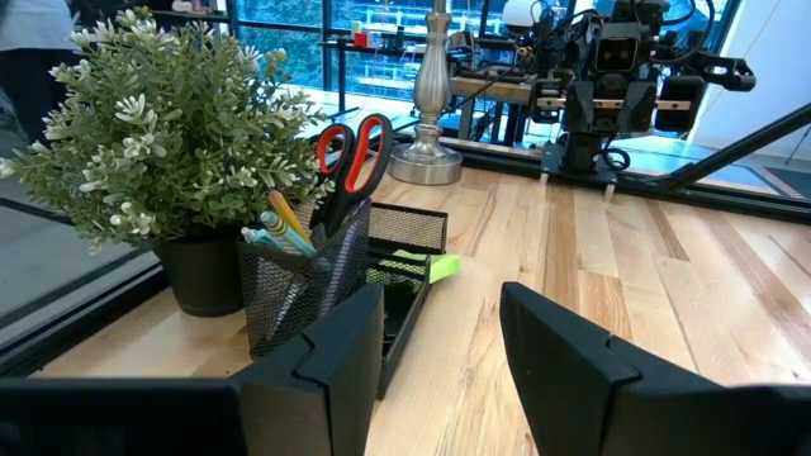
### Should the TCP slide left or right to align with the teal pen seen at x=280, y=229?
Left, that's it.

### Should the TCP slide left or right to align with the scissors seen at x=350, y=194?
Left, that's it.

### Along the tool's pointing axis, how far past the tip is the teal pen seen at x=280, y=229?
Roughly 0.145m.

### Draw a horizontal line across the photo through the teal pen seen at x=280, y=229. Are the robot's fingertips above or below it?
In the photo, the robot's fingertips are below the teal pen seen at x=280, y=229.

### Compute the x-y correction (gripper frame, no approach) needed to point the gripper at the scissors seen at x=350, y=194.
The gripper should go 0.055m to the left and 0.024m down.

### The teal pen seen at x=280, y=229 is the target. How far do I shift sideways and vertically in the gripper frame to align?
The in-plane displacement from the gripper axis to the teal pen seen at x=280, y=229 amounts to 0.091m to the left and 0.031m down.

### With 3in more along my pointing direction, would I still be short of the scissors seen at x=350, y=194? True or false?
true

